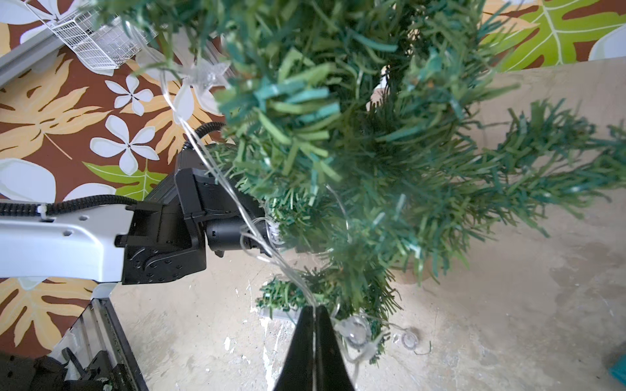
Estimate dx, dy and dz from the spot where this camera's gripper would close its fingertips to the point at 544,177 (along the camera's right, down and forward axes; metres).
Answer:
(0.112, -0.059, 0.011)

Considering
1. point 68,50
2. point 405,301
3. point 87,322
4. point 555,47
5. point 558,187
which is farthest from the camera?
point 87,322

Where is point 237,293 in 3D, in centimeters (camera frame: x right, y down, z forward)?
(-13.1, 16.3, 39.0)

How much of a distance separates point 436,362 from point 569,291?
0.142m

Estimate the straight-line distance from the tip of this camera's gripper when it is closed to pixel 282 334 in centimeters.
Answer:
26.2

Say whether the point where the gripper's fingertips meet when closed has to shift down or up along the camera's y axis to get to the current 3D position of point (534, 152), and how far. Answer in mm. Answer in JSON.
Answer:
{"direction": "up", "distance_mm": 71}

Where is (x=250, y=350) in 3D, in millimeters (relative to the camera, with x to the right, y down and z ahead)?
(-90, 214, 324)

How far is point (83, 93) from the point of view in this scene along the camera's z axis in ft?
1.733

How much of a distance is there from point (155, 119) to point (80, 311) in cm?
52.4

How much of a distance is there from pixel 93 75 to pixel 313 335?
30.50 inches

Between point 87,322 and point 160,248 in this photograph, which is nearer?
point 160,248

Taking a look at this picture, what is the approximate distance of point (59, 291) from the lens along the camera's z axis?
1.796 feet

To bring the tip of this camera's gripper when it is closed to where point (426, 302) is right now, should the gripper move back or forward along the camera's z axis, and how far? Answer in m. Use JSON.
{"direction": "forward", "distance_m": 0.164}

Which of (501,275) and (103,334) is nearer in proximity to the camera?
(501,275)

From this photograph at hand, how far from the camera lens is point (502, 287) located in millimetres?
235

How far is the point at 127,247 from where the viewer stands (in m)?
0.210

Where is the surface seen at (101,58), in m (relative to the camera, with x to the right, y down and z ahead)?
(-0.440, -0.266, 0.459)

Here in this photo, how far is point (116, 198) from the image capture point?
23.5 cm

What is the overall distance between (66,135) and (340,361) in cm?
76.0

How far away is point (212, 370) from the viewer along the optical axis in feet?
1.096

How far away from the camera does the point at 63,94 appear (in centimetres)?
50.4

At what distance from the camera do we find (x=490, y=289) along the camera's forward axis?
0.239 meters

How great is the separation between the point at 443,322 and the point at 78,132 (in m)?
0.813

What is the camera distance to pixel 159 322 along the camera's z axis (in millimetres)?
442

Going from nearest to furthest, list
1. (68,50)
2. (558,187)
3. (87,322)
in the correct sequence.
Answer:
(558,187) → (68,50) → (87,322)

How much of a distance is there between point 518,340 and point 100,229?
40.7 cm

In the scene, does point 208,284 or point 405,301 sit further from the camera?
point 208,284
